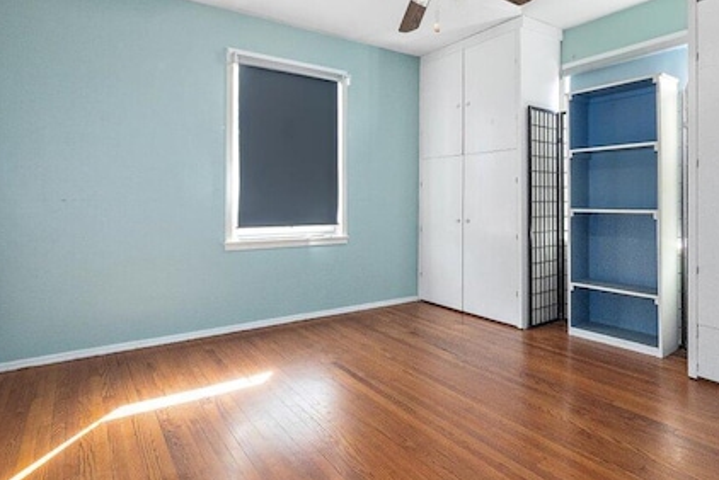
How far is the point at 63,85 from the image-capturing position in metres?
2.83

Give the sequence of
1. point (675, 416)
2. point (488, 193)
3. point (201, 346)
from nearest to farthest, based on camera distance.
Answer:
1. point (675, 416)
2. point (201, 346)
3. point (488, 193)

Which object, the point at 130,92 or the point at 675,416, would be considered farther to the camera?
the point at 130,92

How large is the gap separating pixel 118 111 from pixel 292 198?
1569 mm

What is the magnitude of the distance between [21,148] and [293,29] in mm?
2353

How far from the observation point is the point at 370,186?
4.43m

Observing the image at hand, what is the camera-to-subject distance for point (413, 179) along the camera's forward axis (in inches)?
187

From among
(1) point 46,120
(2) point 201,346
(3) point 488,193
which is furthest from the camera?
(3) point 488,193

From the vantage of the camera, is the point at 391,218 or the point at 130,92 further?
the point at 391,218

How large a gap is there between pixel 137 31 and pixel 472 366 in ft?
11.2

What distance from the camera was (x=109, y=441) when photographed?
81.7 inches

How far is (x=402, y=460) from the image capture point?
76.6 inches

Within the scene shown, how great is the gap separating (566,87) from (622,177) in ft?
3.34

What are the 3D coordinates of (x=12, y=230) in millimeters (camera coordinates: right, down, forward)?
(-2273, -74, 2768)

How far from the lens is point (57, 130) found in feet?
9.31

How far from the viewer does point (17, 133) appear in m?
2.72

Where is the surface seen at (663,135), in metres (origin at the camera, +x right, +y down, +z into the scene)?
(2.21, -0.78, 3.13)

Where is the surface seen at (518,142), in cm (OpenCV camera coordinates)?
(139, -88, 375)

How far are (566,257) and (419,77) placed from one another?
2.41 metres

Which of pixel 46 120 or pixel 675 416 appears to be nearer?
pixel 675 416

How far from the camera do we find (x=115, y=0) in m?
2.96

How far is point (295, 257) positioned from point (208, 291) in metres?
0.82

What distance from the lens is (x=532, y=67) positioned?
375 centimetres
